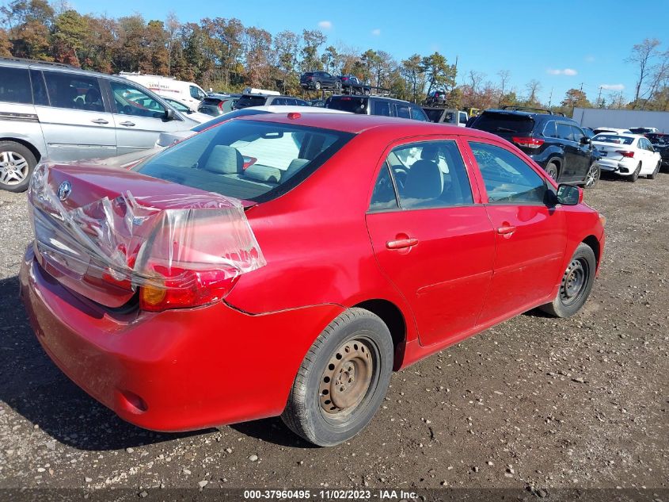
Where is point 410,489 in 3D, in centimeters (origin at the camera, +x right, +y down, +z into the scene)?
(37, 115, 256)

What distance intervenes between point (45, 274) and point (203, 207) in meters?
1.11

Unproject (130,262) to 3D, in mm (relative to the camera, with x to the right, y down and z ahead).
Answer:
(-816, 47, 2111)

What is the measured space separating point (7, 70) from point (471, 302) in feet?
24.5

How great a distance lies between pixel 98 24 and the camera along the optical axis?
180ft

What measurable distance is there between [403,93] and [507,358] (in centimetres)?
5591

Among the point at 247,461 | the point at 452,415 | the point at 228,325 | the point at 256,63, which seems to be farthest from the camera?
the point at 256,63

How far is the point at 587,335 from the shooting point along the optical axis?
4.62m

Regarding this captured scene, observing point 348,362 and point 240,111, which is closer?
point 348,362

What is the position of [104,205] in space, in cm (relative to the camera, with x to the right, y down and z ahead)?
(-97, -19, 224)

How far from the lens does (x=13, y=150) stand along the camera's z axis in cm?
759

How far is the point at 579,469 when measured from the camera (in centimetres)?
283

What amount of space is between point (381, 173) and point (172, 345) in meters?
1.46

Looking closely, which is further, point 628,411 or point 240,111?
point 240,111

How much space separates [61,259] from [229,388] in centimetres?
103

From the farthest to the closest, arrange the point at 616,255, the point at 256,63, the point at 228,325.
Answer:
the point at 256,63
the point at 616,255
the point at 228,325

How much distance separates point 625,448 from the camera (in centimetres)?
305

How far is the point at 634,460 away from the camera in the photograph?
295 cm

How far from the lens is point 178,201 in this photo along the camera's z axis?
2.17 m

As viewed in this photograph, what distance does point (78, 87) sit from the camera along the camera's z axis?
8188 millimetres

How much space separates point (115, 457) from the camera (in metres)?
2.55

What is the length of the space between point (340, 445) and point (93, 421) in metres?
1.31

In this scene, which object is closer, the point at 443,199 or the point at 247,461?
the point at 247,461
